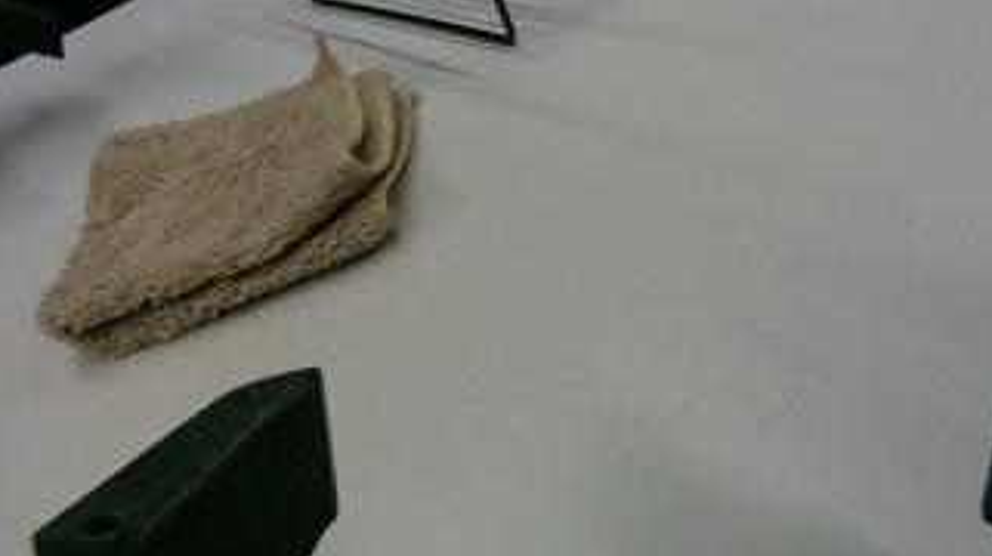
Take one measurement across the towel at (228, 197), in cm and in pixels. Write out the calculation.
Physical span ≈ 14.4 cm
Endpoints: (59, 275), (413, 114)
Span in the image = √((413 − 59)² + (275 − 114)²) = 389 px
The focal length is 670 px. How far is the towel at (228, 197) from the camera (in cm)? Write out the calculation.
Distance = focal length × physical span ÷ span in the image = 670 × 14.4 ÷ 389 = 24.8 cm
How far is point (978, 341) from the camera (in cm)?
15.4
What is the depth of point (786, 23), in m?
0.265
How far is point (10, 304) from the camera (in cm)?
27.7
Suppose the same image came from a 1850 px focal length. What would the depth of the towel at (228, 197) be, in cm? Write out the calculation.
Distance = focal length × physical span ÷ span in the image = 1850 × 14.4 ÷ 389 = 68.5 cm
